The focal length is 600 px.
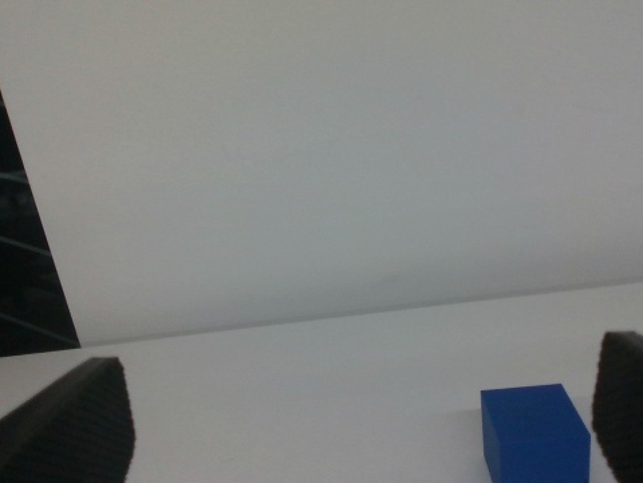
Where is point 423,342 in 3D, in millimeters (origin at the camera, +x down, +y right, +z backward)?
(90, 91, -537)

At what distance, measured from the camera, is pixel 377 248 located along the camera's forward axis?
2.066ft

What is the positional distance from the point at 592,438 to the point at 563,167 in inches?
11.72

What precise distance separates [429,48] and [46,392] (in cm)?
52.2

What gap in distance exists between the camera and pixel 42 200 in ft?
2.008

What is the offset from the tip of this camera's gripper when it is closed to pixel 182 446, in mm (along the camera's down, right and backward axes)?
(121, -109, -330)

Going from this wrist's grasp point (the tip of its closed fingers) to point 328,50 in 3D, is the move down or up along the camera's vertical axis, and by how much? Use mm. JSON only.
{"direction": "up", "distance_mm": 205}

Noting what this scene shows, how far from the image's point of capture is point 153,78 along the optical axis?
22.44 inches

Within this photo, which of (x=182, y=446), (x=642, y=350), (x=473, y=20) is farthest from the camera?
(x=473, y=20)

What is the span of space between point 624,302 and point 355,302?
0.861 ft

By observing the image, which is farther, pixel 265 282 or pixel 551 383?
pixel 265 282

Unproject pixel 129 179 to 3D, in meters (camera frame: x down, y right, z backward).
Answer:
(-0.061, -0.188, -0.604)

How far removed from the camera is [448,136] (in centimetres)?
58.9

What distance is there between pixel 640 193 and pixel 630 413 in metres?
0.581

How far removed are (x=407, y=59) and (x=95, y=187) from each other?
0.326 metres

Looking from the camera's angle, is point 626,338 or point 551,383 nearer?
point 626,338

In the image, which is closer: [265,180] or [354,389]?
[354,389]

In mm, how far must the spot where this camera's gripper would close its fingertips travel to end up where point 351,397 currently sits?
370

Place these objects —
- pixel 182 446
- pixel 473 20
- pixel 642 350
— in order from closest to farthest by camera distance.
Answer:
pixel 642 350 < pixel 182 446 < pixel 473 20

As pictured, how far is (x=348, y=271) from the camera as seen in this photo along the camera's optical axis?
63.8 cm

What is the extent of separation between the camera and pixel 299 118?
1.911 feet

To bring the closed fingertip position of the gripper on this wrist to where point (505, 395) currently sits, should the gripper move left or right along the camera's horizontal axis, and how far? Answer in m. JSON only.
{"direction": "right", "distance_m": 0.104}

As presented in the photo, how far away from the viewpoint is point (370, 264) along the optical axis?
25.04 inches

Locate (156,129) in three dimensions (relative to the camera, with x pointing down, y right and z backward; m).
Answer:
(-0.107, -0.158, -0.586)

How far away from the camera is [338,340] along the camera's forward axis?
1.850 ft

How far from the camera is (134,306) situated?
0.650 metres

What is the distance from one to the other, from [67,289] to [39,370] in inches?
3.62
